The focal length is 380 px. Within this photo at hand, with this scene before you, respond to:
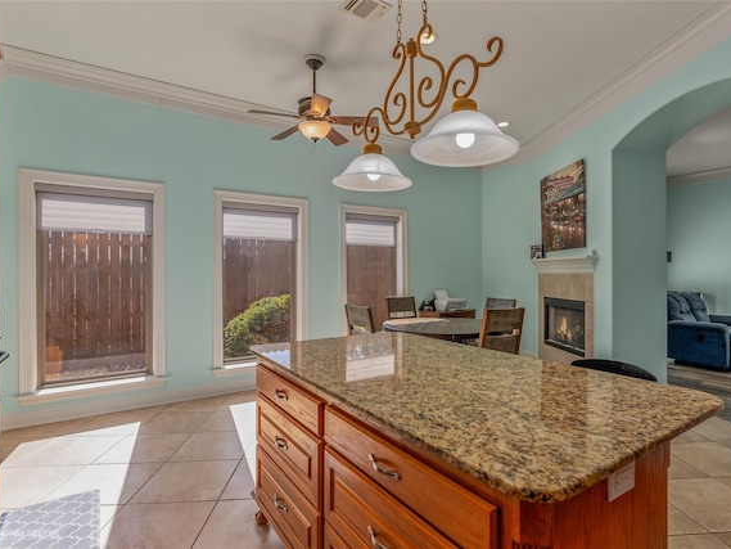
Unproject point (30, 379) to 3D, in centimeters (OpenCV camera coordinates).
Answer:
(-270, 85, 319)

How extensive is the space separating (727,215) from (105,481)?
28.0 ft

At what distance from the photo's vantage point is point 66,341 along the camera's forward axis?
3.47 m

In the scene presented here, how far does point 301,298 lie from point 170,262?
1351 mm

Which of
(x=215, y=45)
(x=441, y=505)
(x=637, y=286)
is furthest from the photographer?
(x=637, y=286)

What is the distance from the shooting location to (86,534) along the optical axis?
1.86m

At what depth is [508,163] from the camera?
17.1 ft

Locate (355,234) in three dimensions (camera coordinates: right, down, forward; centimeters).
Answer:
(-12, -50, 481)

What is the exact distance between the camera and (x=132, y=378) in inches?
143

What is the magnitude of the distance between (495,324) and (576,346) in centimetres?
194

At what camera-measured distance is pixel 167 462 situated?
8.41ft

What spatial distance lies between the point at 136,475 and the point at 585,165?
4.60 m

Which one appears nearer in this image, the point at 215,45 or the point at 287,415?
the point at 287,415

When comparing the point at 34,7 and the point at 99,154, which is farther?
the point at 99,154

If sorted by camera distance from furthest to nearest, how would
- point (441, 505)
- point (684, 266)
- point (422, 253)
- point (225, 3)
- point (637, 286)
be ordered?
1. point (684, 266)
2. point (422, 253)
3. point (637, 286)
4. point (225, 3)
5. point (441, 505)

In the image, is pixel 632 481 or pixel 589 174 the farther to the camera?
pixel 589 174

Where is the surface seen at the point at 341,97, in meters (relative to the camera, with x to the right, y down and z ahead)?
(-0.23, -1.70, 3.70)

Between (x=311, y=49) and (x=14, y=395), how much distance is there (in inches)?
141

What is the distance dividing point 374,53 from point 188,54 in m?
1.45

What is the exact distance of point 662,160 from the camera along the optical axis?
3.67 m

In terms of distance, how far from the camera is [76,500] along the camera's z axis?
2135 mm

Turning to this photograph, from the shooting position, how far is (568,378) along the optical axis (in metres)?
1.24

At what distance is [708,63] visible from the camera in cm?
261
